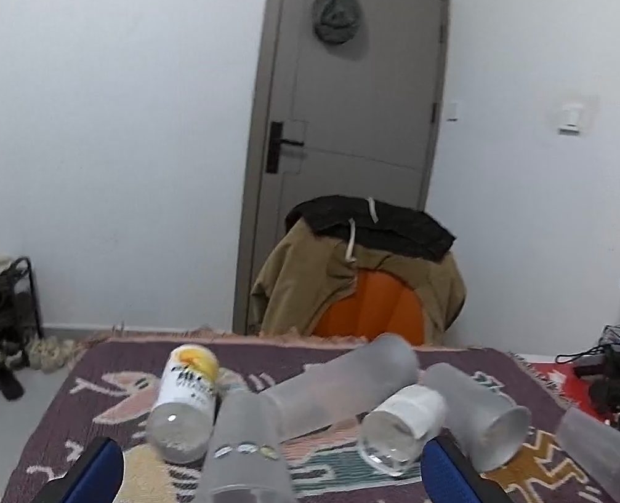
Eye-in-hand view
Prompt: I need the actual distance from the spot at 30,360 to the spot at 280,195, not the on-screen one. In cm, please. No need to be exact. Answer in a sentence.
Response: The direct distance between the spot at 30,360 and the spot at 280,195 works out to 142 centimeters.

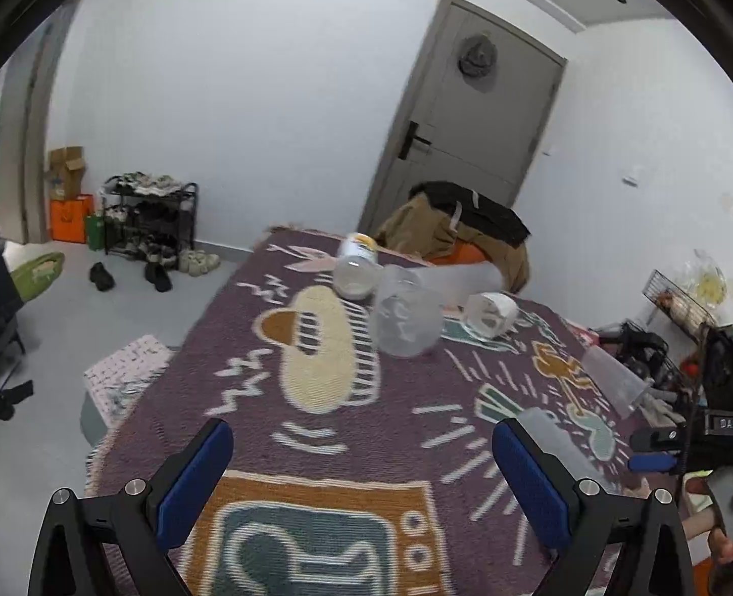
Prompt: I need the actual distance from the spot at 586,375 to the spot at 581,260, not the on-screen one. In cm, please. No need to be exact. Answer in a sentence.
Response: The direct distance between the spot at 586,375 and the spot at 581,260 works out to 92 centimeters.

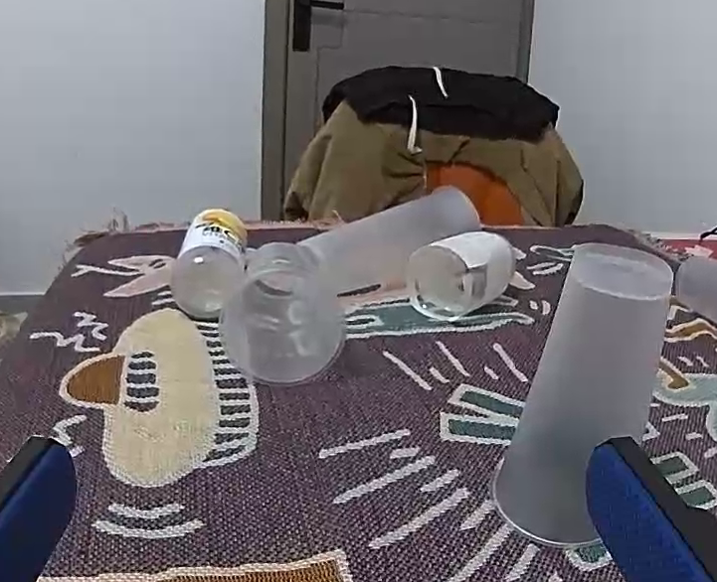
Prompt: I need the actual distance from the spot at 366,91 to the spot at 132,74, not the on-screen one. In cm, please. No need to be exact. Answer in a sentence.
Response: The direct distance between the spot at 366,91 and the spot at 132,74 works out to 86 centimeters.

